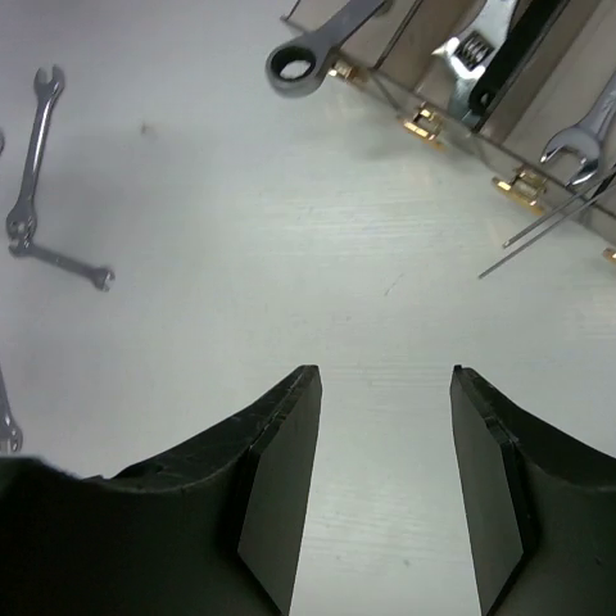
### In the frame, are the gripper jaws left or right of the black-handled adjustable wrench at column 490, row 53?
left

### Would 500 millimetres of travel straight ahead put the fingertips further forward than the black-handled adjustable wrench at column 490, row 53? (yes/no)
yes

